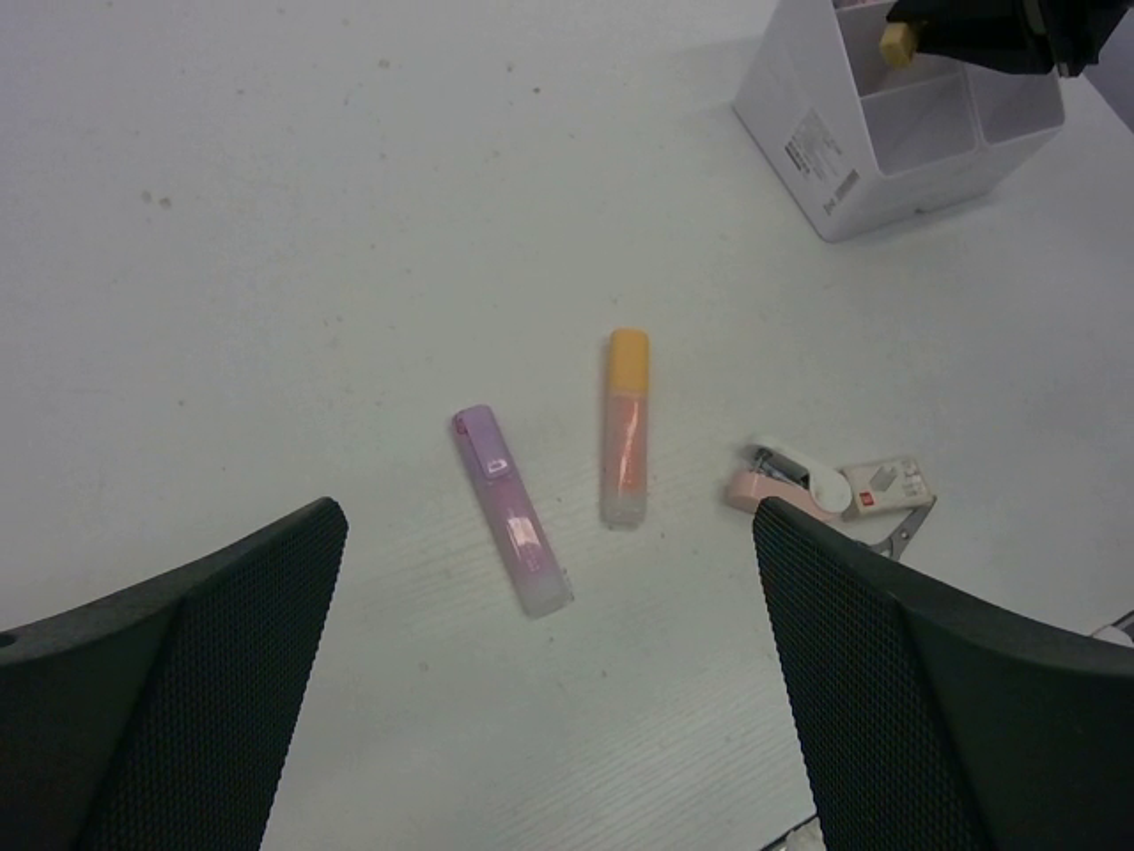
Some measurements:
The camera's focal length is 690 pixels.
Along the camera axes (x right, y down, z forward), how far is the scissors from the camera in each direction? Give signed values in m.
=> (0.192, 0.067, 0.416)
